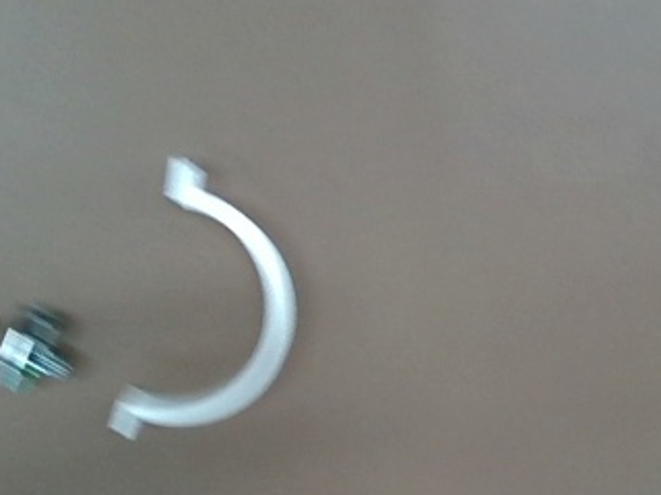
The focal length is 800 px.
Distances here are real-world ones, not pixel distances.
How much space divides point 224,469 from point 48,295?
0.565ft

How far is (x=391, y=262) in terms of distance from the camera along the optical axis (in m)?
0.546

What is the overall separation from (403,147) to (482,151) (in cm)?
5.2

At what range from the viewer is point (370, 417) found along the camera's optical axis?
1.857 ft

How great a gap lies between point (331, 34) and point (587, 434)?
0.328m

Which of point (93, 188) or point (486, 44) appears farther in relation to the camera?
point (93, 188)

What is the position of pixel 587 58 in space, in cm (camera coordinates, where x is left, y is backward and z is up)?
(-16.7, -51.2, 12.2)

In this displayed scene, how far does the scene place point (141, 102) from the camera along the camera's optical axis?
1.781 ft

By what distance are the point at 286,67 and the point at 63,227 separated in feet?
0.609

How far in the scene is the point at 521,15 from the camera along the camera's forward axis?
512 mm

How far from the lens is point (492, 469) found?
56.5 cm

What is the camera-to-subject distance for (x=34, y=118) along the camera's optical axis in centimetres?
55.1

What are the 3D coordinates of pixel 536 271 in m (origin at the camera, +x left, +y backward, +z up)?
(-0.141, -0.538, -0.016)

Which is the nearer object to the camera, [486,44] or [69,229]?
[486,44]

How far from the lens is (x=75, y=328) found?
57.3cm

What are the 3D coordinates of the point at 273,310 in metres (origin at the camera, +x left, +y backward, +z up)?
(0.037, -0.547, -0.043)

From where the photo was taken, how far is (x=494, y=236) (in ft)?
1.760

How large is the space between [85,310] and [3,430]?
0.111 metres

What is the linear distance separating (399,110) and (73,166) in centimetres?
21.9

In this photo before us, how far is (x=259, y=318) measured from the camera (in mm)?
560
